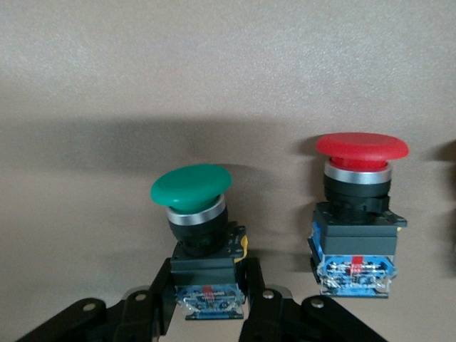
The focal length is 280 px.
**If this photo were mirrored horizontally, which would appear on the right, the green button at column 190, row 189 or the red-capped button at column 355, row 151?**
the green button

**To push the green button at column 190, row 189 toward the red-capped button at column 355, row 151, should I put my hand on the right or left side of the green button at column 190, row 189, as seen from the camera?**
left

